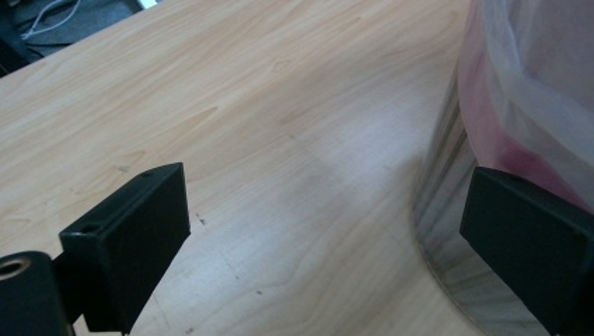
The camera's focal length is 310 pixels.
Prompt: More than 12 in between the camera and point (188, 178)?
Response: no

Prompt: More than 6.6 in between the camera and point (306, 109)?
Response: yes

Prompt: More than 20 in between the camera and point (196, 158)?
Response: no

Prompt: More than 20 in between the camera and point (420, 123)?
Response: no

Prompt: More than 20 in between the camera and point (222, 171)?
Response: no

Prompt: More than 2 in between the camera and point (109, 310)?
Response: yes

